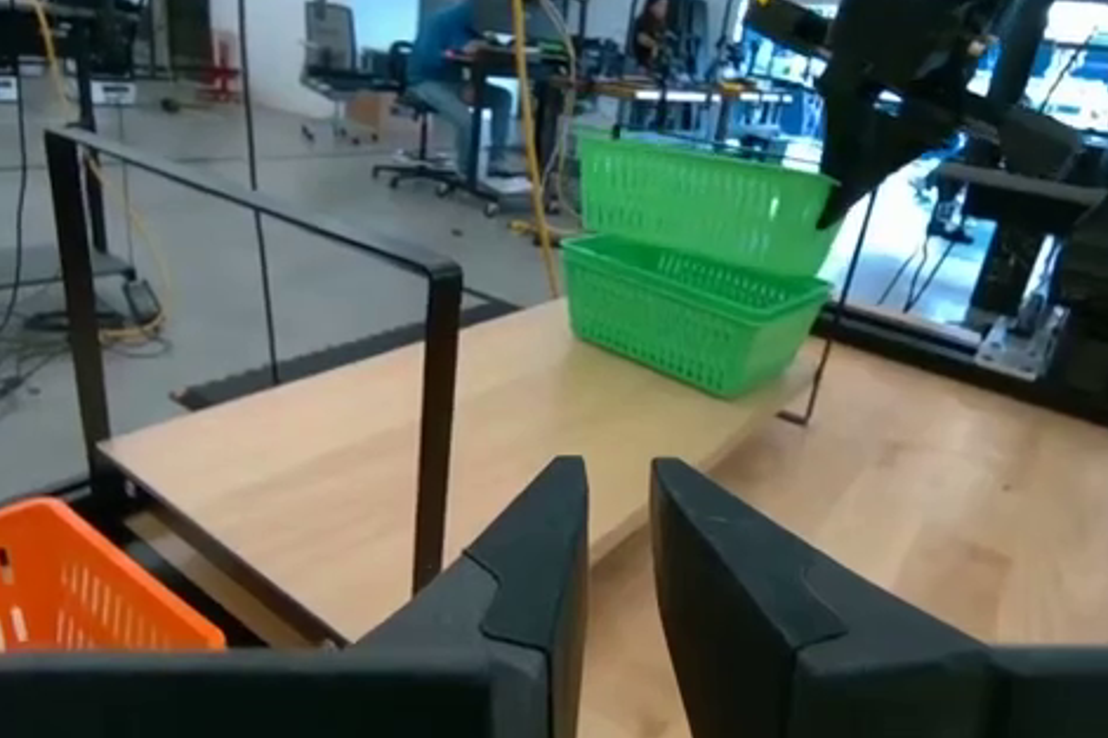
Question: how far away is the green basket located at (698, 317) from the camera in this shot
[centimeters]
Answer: About 46.5 cm.

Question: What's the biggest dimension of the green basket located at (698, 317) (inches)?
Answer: Probably 6.2 in.

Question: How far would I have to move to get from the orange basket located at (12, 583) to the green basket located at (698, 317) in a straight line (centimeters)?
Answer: Straight line: 36.0 cm.

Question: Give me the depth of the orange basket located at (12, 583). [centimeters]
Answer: I'd estimate 27.3 cm.

